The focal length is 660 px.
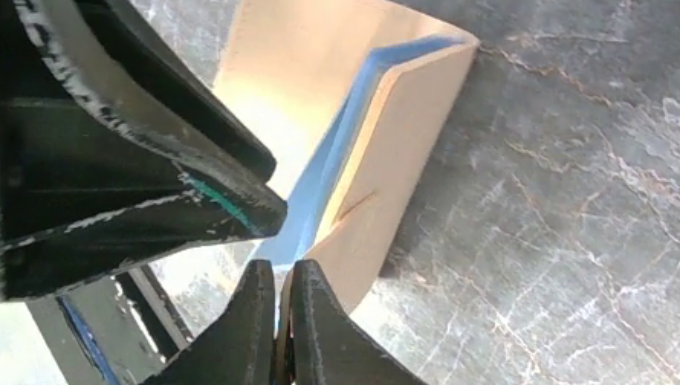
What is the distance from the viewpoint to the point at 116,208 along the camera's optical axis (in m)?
0.155

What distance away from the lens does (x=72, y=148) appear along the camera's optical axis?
141 millimetres

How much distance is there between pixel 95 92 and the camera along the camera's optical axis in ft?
0.395

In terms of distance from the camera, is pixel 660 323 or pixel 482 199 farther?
pixel 482 199

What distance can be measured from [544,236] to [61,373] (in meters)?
0.380

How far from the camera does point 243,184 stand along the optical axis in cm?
17.0

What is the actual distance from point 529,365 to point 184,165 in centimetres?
14.4

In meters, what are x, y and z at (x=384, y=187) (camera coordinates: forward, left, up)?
(0.209, -0.013, 0.002)

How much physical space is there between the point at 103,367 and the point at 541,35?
341 mm

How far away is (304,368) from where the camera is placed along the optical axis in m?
0.086

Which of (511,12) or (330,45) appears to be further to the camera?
(330,45)

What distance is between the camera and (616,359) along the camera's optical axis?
0.213m

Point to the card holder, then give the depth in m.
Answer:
(398, 133), 0.194 m

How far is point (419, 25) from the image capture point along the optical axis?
9.01 inches

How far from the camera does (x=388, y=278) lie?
26.5 cm

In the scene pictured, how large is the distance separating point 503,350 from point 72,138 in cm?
16.6

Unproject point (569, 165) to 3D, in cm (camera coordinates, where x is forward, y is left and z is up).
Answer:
(21.3, -7.1, 0.8)

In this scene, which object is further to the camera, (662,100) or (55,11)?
(662,100)
